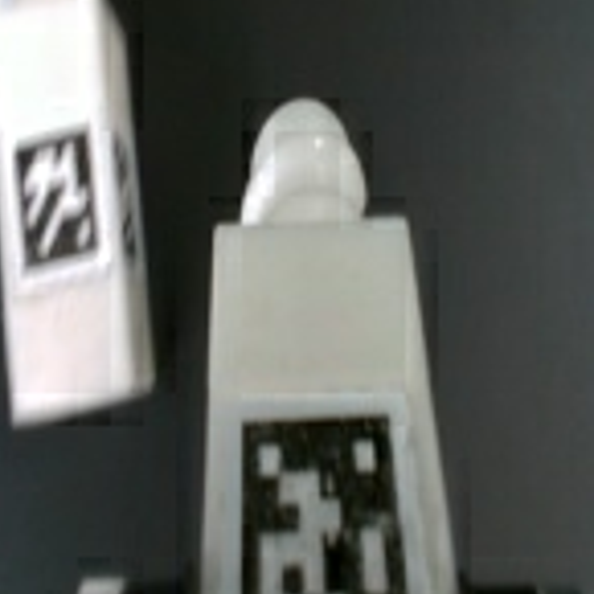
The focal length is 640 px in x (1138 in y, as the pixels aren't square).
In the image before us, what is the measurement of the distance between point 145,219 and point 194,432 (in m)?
0.039

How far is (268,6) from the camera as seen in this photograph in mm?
200

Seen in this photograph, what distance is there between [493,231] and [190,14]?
0.100 meters

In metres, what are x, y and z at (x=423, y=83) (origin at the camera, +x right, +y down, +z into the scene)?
(0.039, -0.037, 0.200)

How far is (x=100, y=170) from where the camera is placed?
16.4 cm

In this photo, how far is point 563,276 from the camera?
0.197 metres

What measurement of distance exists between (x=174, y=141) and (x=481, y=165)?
9.4 cm

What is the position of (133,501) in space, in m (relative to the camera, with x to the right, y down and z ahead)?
(-0.048, 0.034, 0.189)

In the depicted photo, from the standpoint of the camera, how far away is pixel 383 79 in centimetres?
20.0

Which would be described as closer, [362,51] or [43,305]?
[43,305]

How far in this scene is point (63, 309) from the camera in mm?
160

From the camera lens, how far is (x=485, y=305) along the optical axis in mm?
196

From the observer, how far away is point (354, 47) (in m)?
0.200

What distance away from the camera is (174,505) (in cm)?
19.0

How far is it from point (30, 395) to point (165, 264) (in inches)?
1.88

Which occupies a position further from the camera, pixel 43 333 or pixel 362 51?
pixel 362 51

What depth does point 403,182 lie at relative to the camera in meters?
0.198

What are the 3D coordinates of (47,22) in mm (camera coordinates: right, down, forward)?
(-65, -40, 167)

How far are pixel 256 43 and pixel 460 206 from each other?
0.069m
